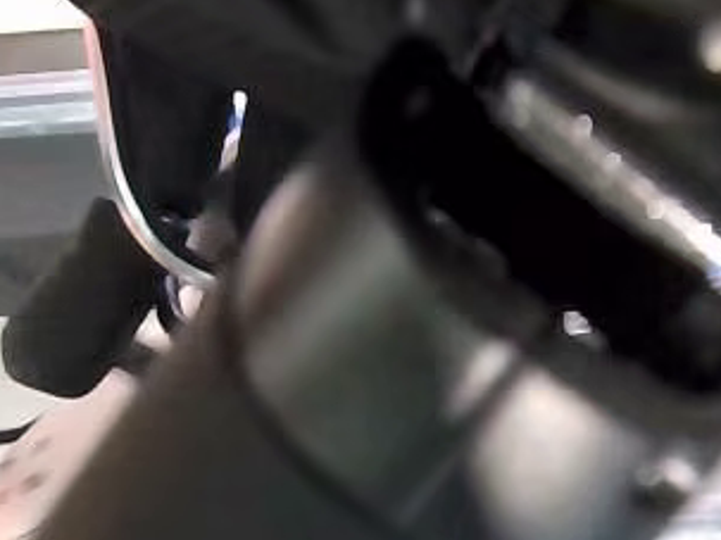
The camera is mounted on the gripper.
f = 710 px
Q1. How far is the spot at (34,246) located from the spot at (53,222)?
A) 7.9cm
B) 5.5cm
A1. B)

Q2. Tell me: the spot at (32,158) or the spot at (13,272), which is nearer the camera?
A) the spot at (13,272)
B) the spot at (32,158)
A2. B)

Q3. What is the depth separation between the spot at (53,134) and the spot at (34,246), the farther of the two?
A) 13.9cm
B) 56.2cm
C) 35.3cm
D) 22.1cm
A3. A)

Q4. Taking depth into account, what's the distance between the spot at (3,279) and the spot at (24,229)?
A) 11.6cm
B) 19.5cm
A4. A)

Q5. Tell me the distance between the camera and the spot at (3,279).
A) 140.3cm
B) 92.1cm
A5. B)

